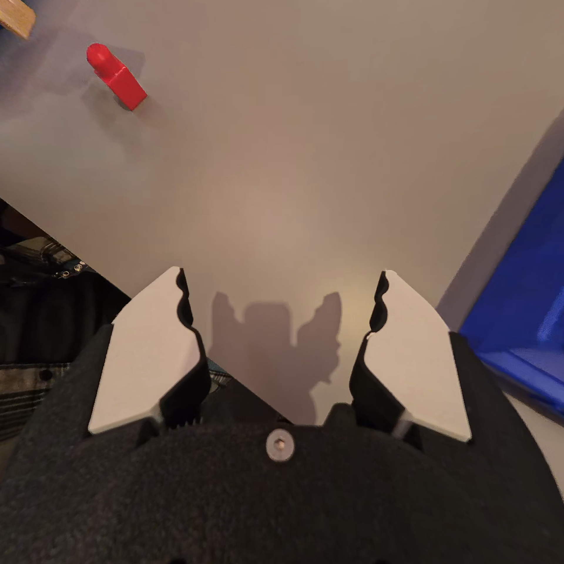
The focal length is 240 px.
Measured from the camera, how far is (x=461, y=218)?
0.782ft

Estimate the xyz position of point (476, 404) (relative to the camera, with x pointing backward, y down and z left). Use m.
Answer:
(-0.061, 0.032, -0.050)

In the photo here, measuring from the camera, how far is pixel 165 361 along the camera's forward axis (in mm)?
71

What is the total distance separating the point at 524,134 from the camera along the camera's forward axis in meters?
0.240

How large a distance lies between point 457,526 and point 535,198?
12.37 inches

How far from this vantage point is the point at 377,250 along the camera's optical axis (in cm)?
24.7

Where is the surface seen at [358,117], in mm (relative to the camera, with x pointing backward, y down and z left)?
(-270, -188, -87)

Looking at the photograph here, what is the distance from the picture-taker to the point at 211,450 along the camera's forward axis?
48mm

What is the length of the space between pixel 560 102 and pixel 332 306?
0.309 m

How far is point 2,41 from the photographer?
37.4cm

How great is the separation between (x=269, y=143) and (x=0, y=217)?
0.515 meters

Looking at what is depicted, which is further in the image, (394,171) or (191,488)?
(394,171)

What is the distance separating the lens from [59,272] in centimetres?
40.9

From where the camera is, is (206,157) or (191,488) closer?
(191,488)

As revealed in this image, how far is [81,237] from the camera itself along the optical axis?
30.2cm

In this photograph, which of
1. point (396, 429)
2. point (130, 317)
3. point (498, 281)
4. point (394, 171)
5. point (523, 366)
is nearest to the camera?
point (396, 429)

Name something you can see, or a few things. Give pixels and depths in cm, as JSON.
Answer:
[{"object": "table", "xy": [305, 152], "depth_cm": 27.4}]

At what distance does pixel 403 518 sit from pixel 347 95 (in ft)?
1.157
